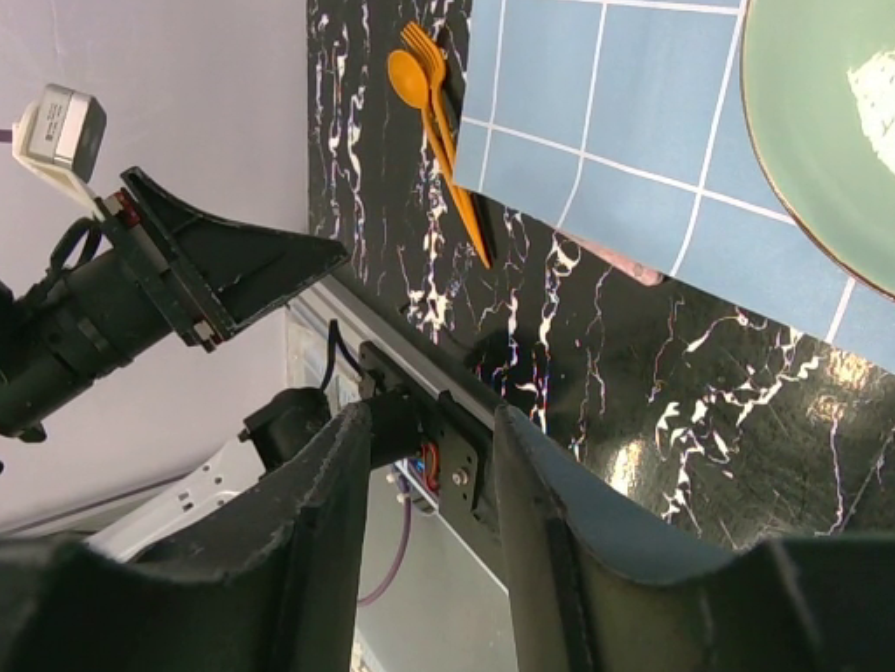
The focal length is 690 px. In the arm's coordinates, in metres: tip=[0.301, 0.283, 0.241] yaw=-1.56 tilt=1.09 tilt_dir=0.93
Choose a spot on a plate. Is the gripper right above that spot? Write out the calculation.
Plate: pixel (869, 11)
Spot straight below the gripper: (886, 284)
Error right in the image ≈ -0.026 m
Error up in the image ≈ 0.098 m
Image right, in the arm's axes = (cos(yaw), sin(yaw)) = (cos(-1.56), sin(-1.56)) = (0.011, -1.000)
Image up, in the arm's axes = (-sin(yaw), cos(yaw)) = (1.000, 0.011)
Move = error right × image right + error up × image up = -0.026 × (0.011, -1.000) + 0.098 × (1.000, 0.011) = (0.098, 0.027) m
Target = tip + move = (0.301, 0.283) + (0.098, 0.027) = (0.399, 0.310) m
Length of the move = √(0.098² + 0.027²) = 0.102 m
Lined up (within 0.02 m)? 0.102 ≥ 0.02, so no
